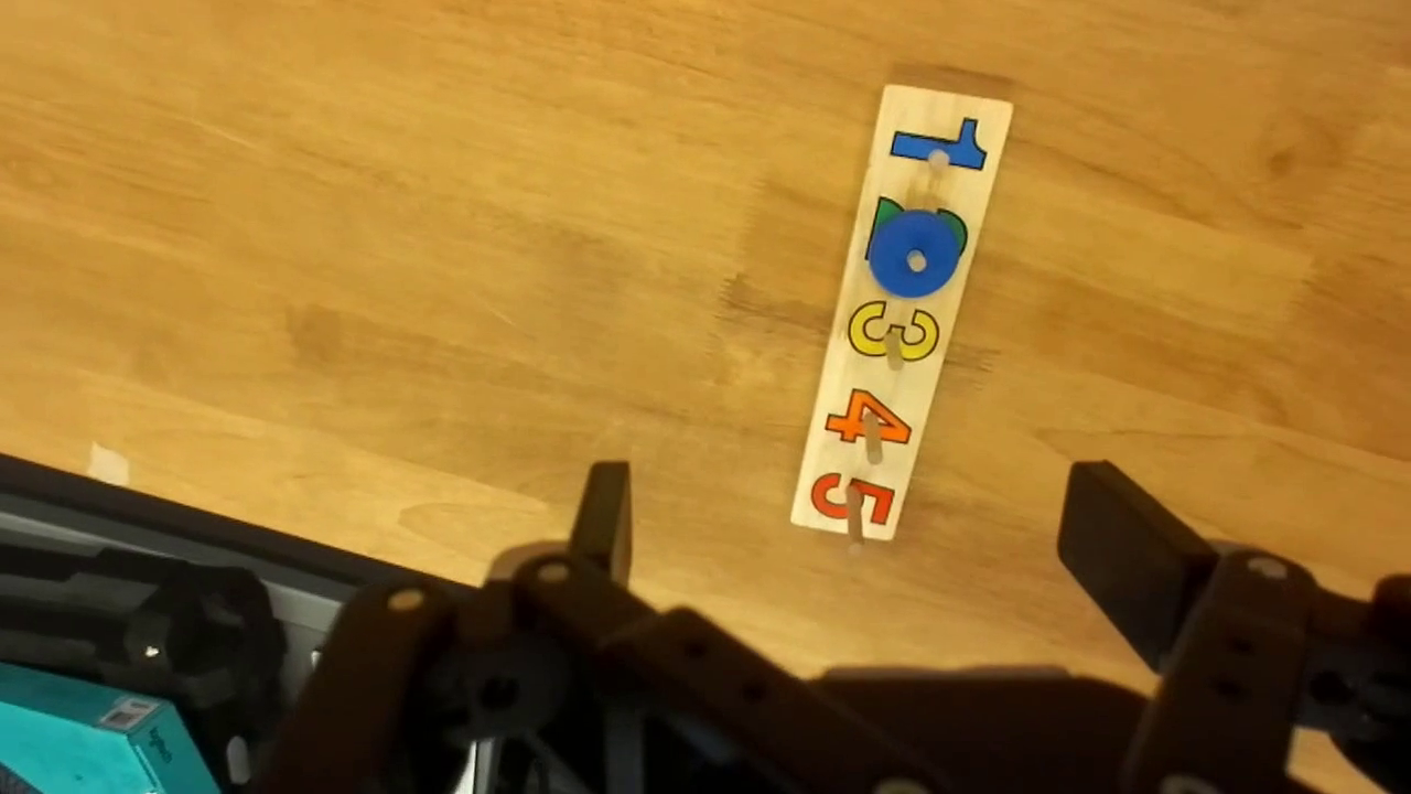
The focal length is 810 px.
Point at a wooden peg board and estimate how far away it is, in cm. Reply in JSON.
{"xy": [933, 122], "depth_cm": 34.1}
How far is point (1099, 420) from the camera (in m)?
0.383
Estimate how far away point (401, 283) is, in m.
0.403
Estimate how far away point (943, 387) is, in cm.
38.6
